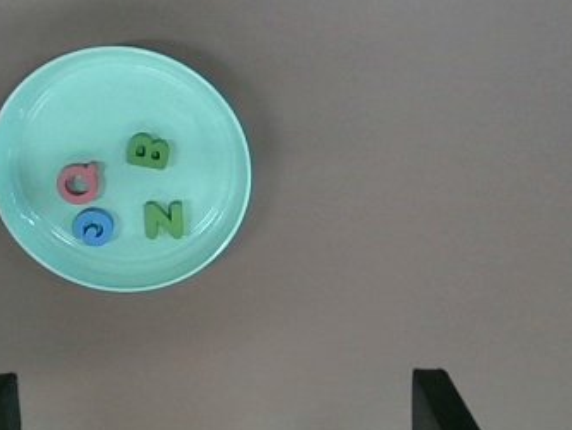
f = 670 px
My fingers reach the green plate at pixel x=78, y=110 once I move 12.4 cm left, 4.2 cm up and 35.2 cm forward.
Along where the gripper points, the separation between its tips and the blue blob is 36.5 cm.
To reach the blue blob, the hand has to go left.
